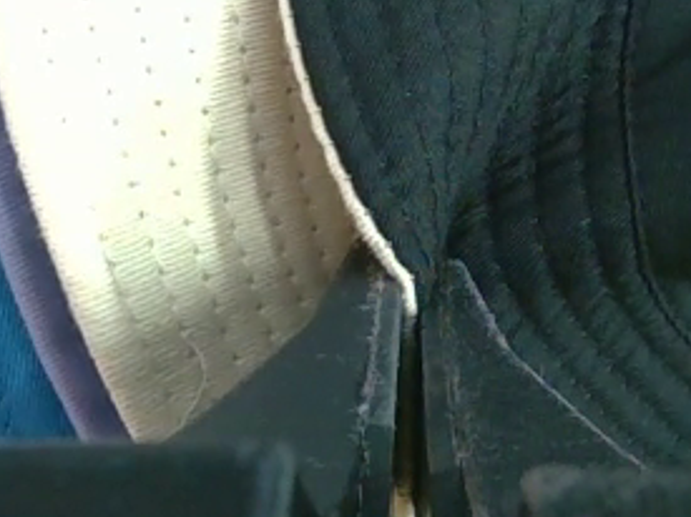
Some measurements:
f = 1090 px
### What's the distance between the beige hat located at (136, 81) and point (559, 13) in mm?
About 56 mm, straight-line.

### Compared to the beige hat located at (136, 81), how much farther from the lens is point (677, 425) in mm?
Depth difference is 31 mm.

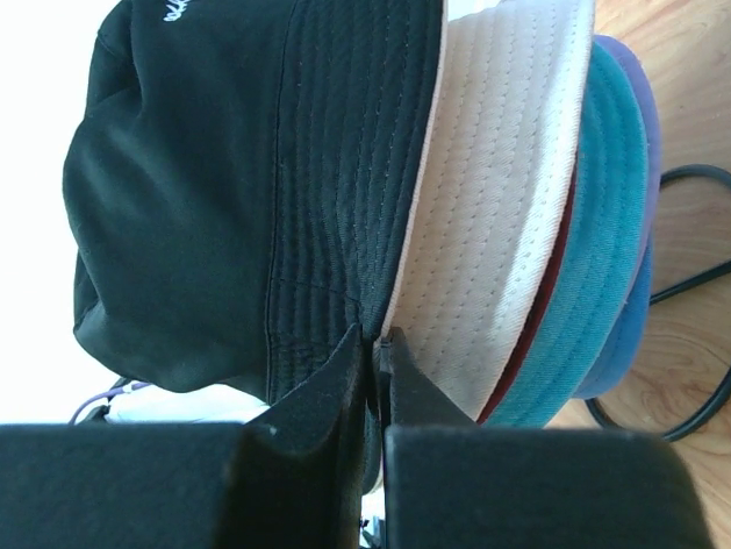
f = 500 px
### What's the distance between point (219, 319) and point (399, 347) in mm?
About 86 mm, straight-line.

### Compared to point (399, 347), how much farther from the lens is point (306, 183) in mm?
Depth difference is 38 mm.

